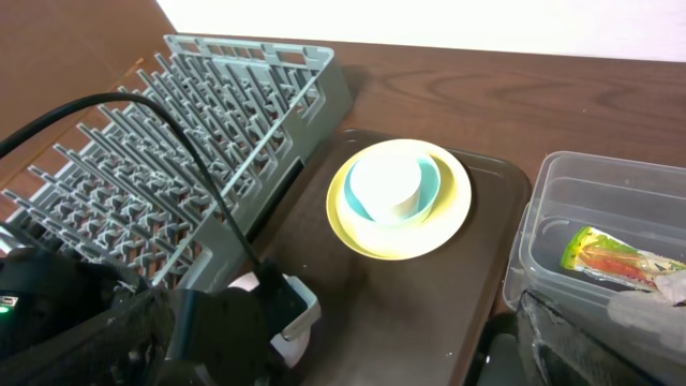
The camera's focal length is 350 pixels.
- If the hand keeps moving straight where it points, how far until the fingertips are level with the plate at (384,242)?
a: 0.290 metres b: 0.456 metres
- a
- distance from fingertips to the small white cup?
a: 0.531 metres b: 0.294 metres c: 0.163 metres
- b
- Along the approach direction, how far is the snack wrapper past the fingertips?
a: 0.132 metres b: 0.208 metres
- b
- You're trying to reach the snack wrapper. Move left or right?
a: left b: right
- b
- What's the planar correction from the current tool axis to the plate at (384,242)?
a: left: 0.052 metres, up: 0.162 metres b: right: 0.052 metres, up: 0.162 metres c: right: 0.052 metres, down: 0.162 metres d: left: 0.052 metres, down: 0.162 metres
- c
